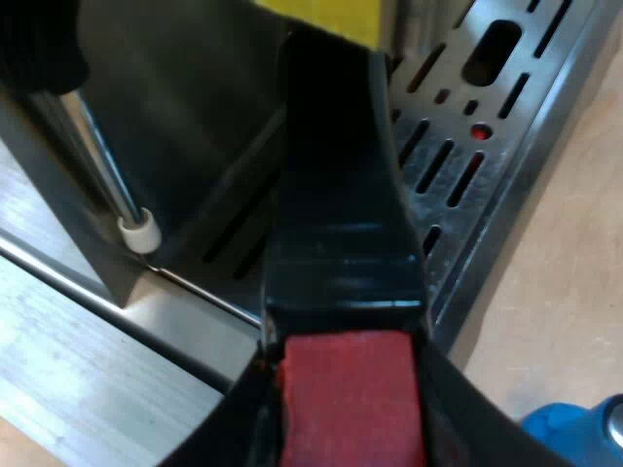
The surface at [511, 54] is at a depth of 12.8 inches.
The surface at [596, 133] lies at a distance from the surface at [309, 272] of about 13.3 inches.
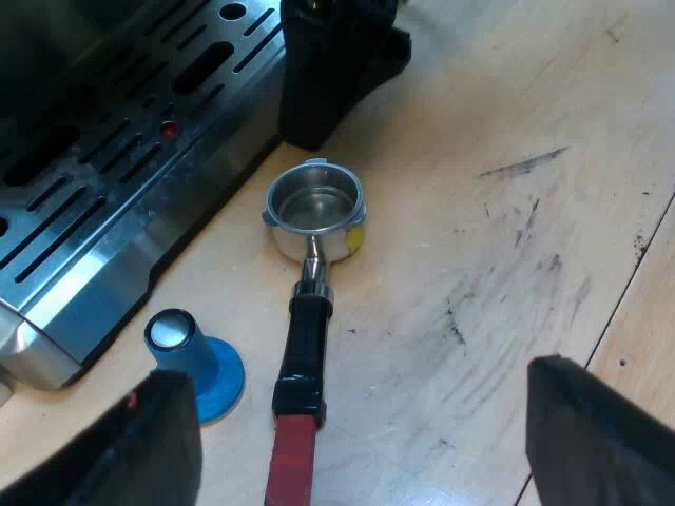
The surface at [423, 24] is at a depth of 21.1 inches.
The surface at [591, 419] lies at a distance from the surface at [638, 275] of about 13.3 inches.
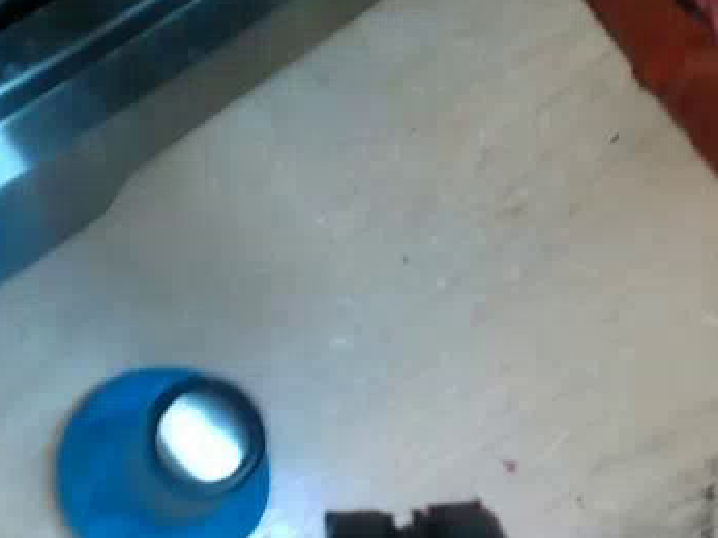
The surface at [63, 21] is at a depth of 10.7 inches.
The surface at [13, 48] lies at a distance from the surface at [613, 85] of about 7.3 inches.
